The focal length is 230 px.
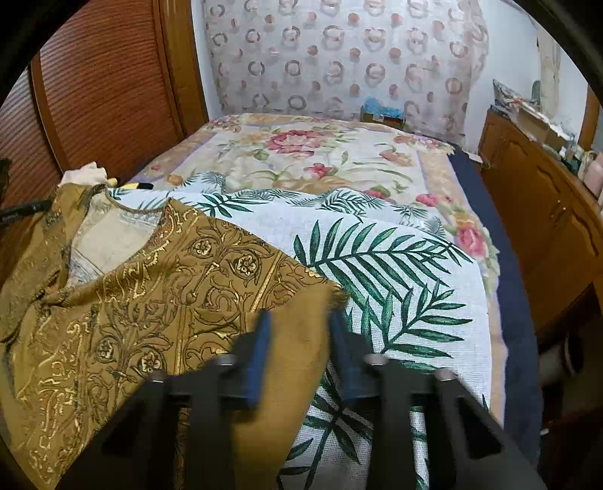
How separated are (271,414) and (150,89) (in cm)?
123.6

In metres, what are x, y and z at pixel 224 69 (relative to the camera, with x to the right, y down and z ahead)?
(-0.633, -1.577, 1.438)

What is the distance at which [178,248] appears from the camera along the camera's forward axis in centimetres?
14.7

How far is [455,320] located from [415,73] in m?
1.840

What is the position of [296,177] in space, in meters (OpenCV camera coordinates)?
(-0.011, -0.230, 0.651)

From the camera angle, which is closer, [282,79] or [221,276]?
[221,276]

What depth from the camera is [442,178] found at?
26.70 inches

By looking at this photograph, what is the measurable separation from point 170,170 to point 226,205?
69.9 centimetres

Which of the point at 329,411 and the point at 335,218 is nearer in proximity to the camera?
the point at 329,411

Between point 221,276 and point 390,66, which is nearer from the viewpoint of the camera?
point 221,276

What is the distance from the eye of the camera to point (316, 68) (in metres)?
1.322

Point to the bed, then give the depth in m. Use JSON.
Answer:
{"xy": [286, 151], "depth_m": 0.782}

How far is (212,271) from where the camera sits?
13.8 cm

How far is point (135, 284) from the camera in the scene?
142 millimetres

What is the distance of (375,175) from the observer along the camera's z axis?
665 mm

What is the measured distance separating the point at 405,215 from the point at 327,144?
494 mm

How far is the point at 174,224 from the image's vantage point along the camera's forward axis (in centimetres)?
15.6

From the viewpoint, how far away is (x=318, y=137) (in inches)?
34.65

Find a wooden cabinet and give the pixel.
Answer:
(543,226)
